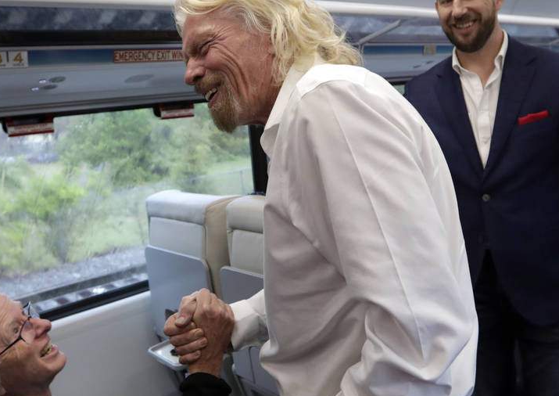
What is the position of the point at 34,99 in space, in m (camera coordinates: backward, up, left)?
(-3.49, 0.59, 1.49)

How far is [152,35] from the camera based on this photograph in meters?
2.79

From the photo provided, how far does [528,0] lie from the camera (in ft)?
22.9

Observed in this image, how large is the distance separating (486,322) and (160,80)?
7.92 ft

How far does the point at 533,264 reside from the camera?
7.31 ft

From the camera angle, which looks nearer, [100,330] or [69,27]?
[69,27]

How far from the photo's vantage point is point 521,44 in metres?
2.35

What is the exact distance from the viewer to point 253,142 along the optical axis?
4.95 metres

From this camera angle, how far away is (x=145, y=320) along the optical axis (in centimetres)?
393

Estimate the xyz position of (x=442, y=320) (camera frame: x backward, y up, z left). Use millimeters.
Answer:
(-1133, -238, -316)

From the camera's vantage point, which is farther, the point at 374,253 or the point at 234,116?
the point at 234,116

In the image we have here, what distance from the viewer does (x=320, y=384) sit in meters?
1.40

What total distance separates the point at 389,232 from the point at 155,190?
346cm

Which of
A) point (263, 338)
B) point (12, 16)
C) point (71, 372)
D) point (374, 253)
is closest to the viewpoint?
point (374, 253)

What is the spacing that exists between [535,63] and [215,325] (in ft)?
5.12

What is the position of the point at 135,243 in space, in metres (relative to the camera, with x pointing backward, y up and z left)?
(-4.30, -0.34, 1.08)

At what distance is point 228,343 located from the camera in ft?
5.54

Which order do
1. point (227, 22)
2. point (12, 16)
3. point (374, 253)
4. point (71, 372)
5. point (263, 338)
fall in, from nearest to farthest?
1. point (374, 253)
2. point (227, 22)
3. point (263, 338)
4. point (12, 16)
5. point (71, 372)

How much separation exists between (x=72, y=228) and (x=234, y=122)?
9.02 feet

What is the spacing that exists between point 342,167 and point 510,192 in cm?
131

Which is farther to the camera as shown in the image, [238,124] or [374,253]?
[238,124]

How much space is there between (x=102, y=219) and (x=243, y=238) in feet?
5.42

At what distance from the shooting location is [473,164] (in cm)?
227
